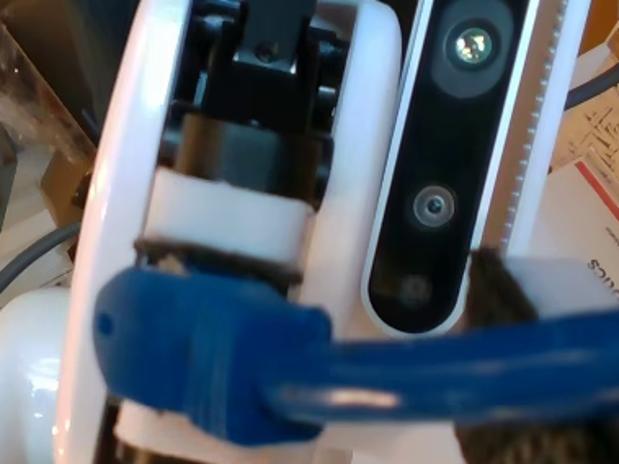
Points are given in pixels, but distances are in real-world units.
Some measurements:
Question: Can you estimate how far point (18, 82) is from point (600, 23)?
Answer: 184.6 centimetres

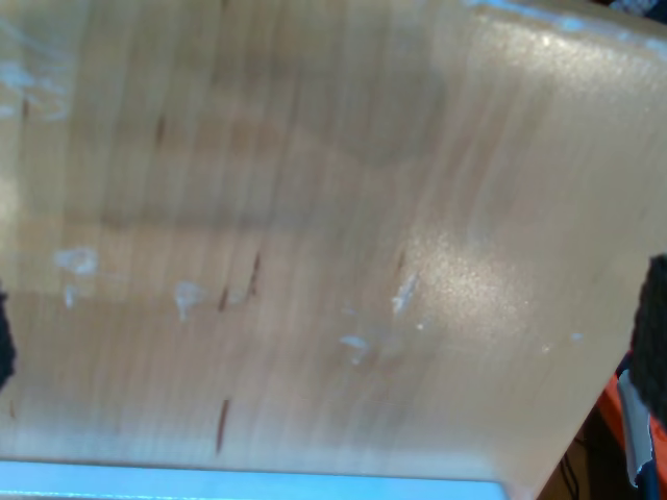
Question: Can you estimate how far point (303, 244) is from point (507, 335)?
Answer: 4.6 centimetres

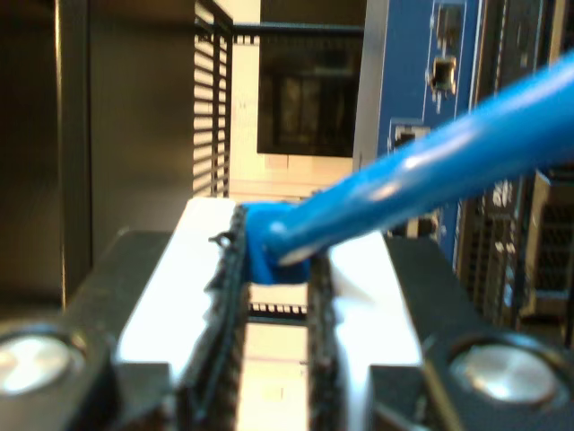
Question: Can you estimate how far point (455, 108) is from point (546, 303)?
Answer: 10.6 centimetres

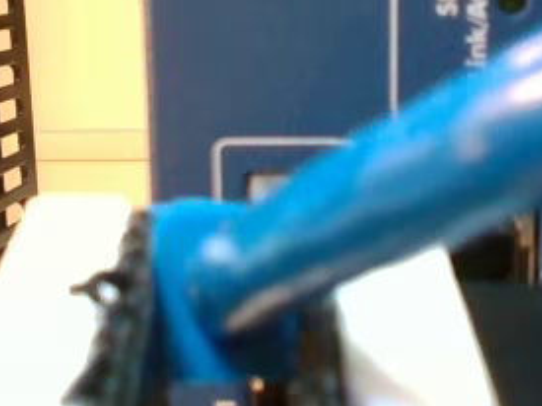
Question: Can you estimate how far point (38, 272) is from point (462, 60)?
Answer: 4.0 centimetres

